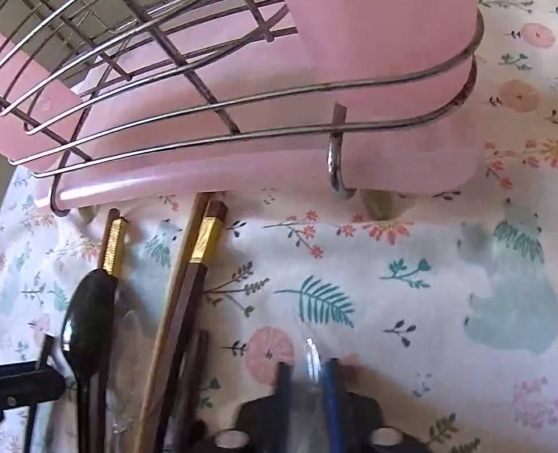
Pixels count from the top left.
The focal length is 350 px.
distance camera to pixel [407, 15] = 7.1 cm
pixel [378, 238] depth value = 13.3 cm
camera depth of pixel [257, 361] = 12.9 cm
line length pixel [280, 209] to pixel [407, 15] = 9.9 cm
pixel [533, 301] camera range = 9.9 cm
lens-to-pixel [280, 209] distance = 15.4 cm
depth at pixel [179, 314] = 14.0 cm
